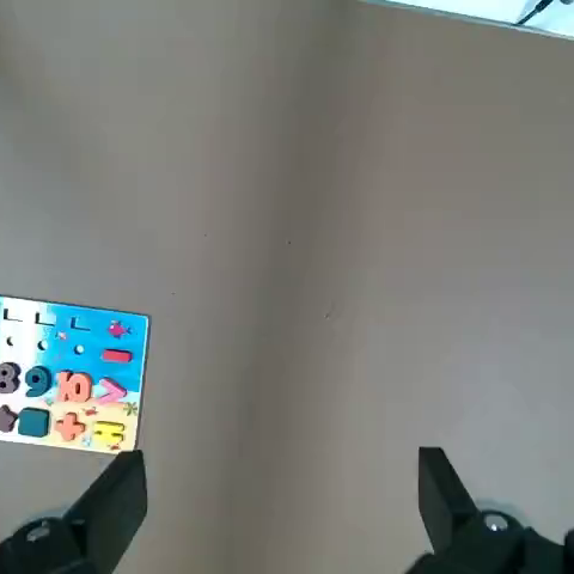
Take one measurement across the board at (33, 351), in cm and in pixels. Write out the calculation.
Physical size ≈ 17.8 cm
Edges: (22, 441), (40, 301)
Size in the image = √((40 − 22)² + (441 − 301)²) = 141 px
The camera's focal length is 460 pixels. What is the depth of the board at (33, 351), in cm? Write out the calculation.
Depth = focal length × physical size / size in the image = 460 × 17.8 / 141 = 58.1 cm
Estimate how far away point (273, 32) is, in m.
0.560
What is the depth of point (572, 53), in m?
0.568
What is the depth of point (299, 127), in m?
0.566
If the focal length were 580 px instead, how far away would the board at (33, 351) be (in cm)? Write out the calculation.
Depth = focal length × physical size / size in the image = 580 × 17.8 / 141 = 73.2 cm
